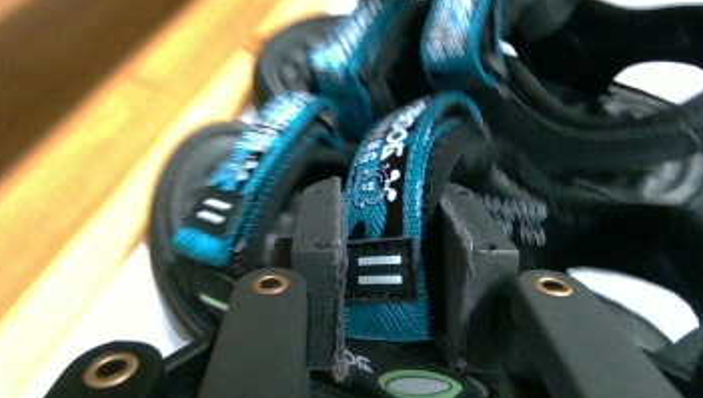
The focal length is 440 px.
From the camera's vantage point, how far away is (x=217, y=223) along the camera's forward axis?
0.100 m

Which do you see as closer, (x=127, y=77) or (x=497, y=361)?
(x=497, y=361)

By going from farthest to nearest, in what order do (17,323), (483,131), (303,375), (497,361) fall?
1. (17,323)
2. (483,131)
3. (497,361)
4. (303,375)

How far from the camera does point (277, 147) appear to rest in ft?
0.365

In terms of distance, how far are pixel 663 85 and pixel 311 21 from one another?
186mm

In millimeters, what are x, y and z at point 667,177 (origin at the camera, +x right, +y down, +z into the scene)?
(82, -6, 112)

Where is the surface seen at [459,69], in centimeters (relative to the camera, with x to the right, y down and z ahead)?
(3.1, -3.7, 12.4)

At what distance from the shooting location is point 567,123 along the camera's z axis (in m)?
0.109

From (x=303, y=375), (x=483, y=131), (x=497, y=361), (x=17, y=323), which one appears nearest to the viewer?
(x=303, y=375)

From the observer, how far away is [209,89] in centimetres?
21.5

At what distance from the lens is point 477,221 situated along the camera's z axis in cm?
7.8

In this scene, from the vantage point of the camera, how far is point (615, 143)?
10.5 cm

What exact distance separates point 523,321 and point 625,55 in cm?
12.6

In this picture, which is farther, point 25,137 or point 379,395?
point 25,137

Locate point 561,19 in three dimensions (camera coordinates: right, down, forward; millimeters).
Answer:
(67, -58, 138)

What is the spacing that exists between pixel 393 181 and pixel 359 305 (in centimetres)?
2.4

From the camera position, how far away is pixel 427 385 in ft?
0.273

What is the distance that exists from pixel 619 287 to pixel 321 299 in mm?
146

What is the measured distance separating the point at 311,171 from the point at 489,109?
50mm

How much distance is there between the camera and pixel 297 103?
0.424 feet

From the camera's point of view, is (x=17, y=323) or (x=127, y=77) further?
(x=127, y=77)

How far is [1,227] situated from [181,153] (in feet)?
0.292

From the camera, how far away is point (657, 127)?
100mm
